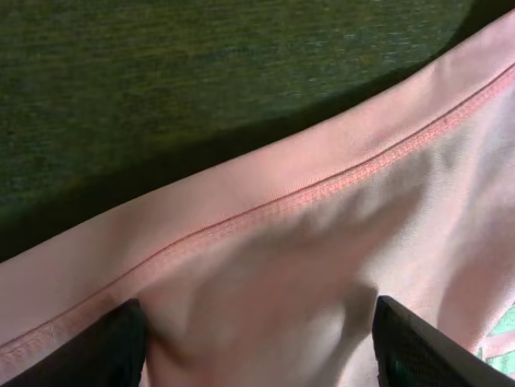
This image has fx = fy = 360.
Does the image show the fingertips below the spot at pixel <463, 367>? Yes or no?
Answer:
No.
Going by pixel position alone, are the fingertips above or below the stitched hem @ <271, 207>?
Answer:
Below.
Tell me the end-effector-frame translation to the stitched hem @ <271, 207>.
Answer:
Right: 4 mm; up: 25 mm; forward: 16 mm.
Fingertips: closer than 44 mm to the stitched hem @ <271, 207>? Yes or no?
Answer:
Yes.
